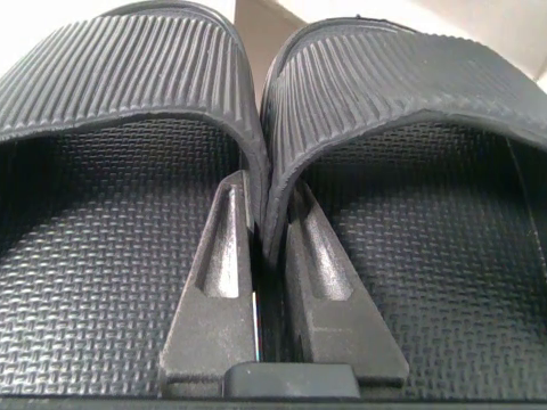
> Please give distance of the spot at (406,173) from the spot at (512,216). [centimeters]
~4.0 cm
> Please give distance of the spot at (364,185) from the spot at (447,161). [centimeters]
~3.5 cm
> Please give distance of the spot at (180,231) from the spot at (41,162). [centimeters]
~6.6 cm
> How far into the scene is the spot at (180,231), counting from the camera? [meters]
Roughly 0.119 m from the viewpoint.
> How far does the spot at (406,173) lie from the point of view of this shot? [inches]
I'd estimate 5.9 in.
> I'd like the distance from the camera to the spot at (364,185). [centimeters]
Roughly 14.6 cm.
